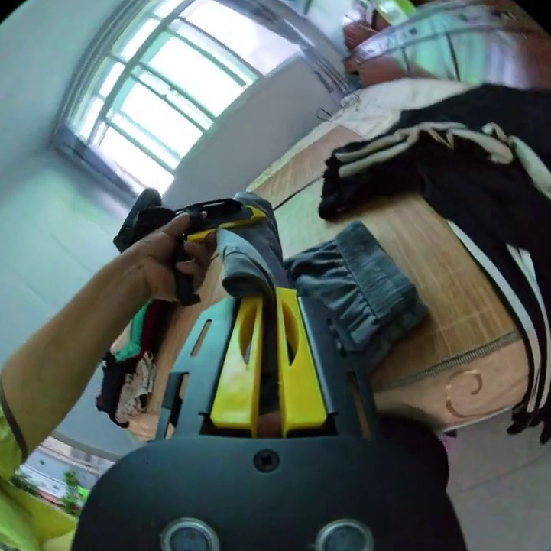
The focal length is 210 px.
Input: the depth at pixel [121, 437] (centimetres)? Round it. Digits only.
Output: 134
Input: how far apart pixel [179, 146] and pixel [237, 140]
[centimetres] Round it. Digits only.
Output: 76
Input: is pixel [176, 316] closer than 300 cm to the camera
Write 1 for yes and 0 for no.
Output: 1
